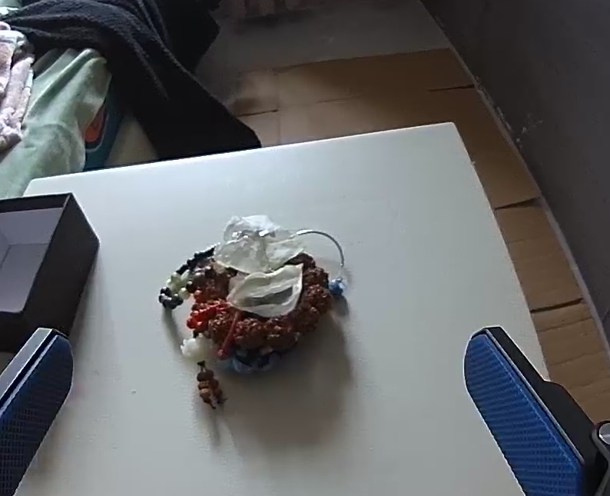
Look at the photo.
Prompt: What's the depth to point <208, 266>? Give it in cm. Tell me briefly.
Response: About 31.5 cm from the camera.

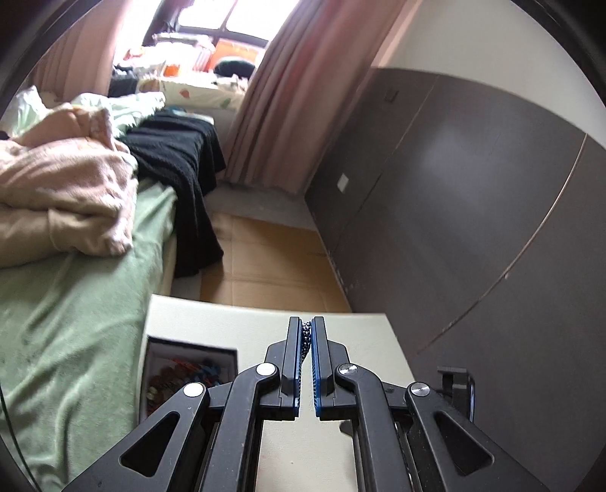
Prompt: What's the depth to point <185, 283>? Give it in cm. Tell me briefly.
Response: About 81.4 cm from the camera.

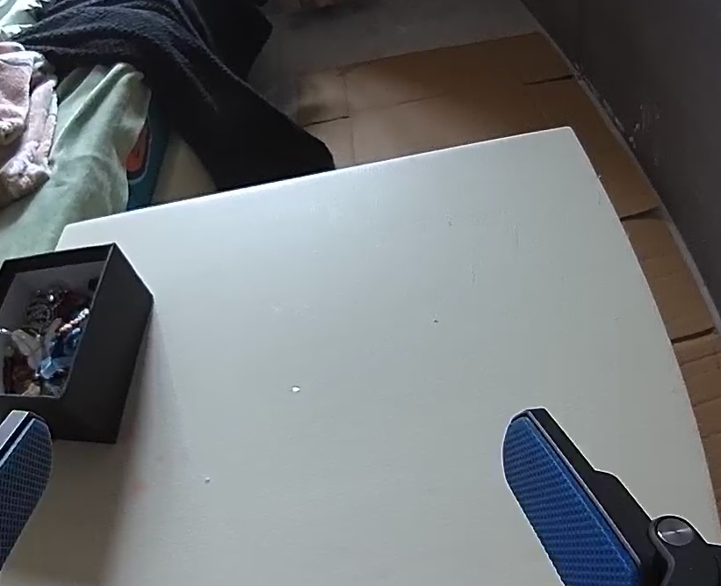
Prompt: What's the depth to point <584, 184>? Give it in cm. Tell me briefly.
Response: About 33.8 cm from the camera.

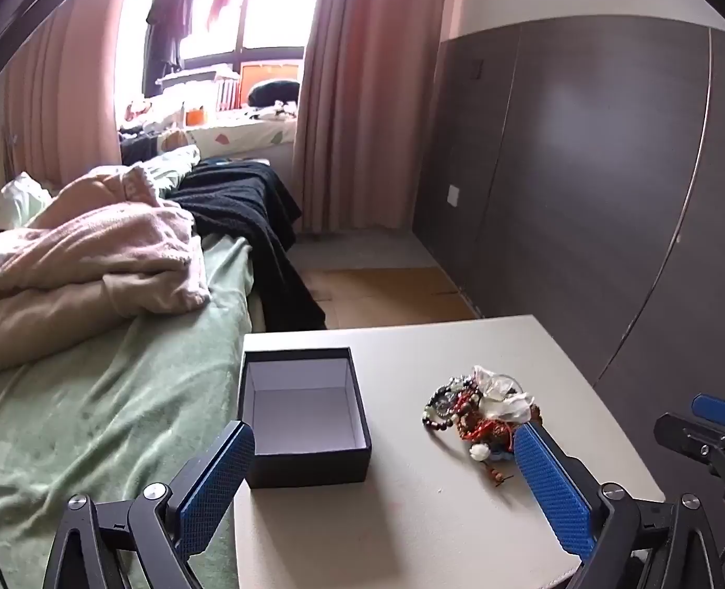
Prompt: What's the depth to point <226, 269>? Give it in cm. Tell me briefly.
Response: About 54.3 cm from the camera.

